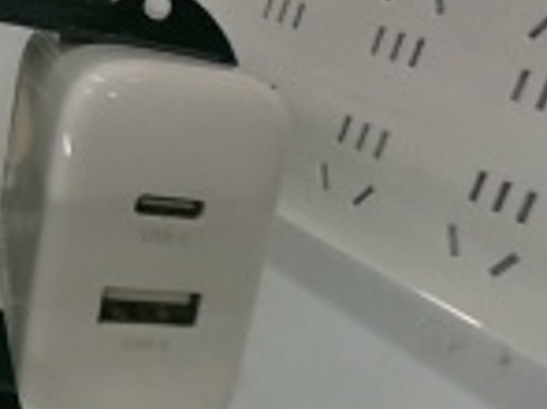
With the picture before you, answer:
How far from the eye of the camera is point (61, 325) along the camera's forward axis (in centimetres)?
8.2

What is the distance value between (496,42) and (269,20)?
73mm

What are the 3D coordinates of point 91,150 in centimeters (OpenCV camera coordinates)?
(-1.7, -0.5, 7.5)

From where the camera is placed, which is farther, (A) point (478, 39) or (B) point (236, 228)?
(A) point (478, 39)

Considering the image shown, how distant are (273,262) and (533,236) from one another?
4.05 inches

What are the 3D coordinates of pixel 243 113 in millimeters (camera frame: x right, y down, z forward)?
(-3, -9, 78)

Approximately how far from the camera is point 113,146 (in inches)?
2.96

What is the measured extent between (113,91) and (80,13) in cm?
1.7

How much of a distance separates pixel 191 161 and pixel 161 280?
0.013 meters

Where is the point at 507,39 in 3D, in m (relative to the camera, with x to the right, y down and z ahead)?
(0.054, -0.039, 0.198)

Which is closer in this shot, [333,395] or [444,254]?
[444,254]

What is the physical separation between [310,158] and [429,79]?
4.1 centimetres

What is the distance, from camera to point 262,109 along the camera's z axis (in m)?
0.079

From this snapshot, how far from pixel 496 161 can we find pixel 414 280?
35 millimetres

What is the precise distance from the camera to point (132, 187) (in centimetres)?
7.6

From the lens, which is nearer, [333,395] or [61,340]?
[61,340]

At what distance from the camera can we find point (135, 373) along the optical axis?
0.087 m

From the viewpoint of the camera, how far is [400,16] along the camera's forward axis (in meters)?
0.217

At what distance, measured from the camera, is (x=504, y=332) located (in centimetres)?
19.3

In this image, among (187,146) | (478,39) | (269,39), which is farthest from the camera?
(269,39)

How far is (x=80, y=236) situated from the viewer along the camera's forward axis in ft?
0.254

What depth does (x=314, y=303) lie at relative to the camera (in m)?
0.262

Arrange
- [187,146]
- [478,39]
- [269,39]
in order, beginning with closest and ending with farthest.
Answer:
[187,146] → [478,39] → [269,39]
